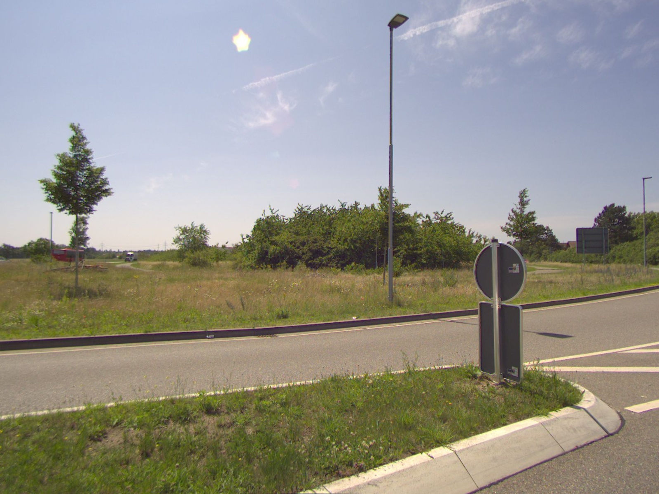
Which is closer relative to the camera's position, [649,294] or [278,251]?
[649,294]

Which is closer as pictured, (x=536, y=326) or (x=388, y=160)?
(x=536, y=326)

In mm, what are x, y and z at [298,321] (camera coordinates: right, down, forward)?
(-689, 1591, 8947)

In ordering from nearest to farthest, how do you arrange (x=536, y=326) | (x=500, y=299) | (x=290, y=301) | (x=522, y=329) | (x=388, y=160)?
(x=500, y=299) < (x=522, y=329) < (x=536, y=326) < (x=290, y=301) < (x=388, y=160)

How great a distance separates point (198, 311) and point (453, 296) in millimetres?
7928

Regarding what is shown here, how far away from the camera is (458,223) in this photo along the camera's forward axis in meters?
48.5

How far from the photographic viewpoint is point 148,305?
358 inches

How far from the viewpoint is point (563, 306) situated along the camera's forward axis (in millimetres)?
12109

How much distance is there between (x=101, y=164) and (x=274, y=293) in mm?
7279

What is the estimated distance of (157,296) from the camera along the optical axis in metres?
11.2

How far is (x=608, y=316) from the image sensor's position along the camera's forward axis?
32.8ft

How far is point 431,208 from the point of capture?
178 ft

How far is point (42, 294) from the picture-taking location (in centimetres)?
945

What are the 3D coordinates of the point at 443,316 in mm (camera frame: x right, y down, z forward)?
(2844, 1680, 10247)

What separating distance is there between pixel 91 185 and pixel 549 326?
43.9 feet

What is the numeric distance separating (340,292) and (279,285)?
258cm

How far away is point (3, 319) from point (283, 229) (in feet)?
125

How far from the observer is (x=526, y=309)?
11.5m

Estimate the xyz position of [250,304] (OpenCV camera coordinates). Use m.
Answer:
(-2.12, 1.46, 10.74)

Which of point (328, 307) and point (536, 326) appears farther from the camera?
point (328, 307)

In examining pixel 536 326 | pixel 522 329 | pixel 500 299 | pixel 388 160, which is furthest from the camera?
pixel 388 160

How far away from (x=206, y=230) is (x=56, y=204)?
6123cm

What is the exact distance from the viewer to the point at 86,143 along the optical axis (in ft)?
43.1
